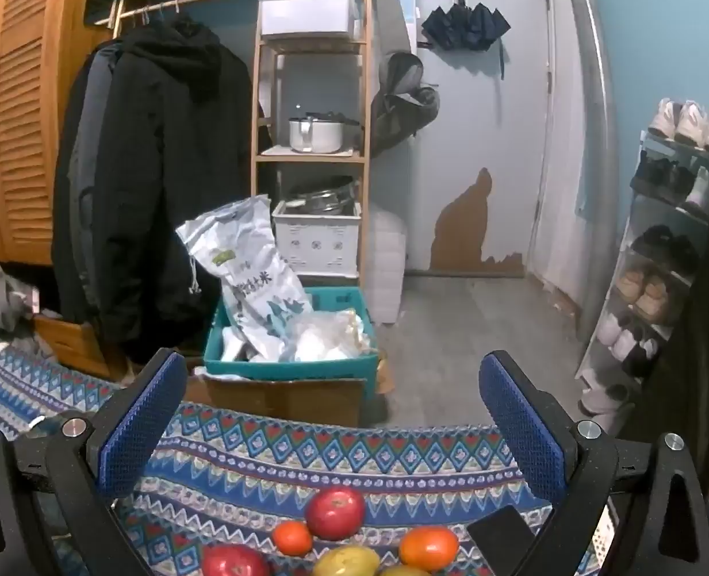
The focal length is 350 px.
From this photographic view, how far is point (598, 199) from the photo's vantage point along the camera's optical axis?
1182 mm

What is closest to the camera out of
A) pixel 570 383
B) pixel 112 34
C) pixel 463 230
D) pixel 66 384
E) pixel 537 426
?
pixel 537 426

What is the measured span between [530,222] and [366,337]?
1.473 m

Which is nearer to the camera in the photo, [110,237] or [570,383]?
[110,237]

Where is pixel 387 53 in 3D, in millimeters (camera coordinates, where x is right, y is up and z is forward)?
(95, 601, 773)

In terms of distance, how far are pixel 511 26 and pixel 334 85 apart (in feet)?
3.542

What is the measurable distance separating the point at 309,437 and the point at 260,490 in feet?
0.358

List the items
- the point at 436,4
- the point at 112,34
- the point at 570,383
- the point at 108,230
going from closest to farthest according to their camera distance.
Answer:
the point at 108,230
the point at 112,34
the point at 570,383
the point at 436,4

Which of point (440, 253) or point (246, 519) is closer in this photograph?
point (246, 519)

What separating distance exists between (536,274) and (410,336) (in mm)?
940

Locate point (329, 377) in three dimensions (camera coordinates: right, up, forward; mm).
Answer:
(-49, -180, 695)

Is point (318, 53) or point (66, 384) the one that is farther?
point (318, 53)

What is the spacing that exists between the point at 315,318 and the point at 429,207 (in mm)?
1175

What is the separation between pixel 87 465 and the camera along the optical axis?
0.179 ft

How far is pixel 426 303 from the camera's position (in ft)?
5.273

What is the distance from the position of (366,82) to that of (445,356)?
3.140 ft

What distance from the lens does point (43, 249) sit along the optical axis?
743 mm

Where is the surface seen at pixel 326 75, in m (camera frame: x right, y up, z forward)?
(-0.082, 0.683, 0.995)

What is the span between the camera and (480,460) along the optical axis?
44.8 centimetres

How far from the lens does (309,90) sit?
101.9 centimetres

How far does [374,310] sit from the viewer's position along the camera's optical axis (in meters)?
1.408

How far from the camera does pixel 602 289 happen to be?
1.204m

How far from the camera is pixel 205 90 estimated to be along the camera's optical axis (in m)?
0.771
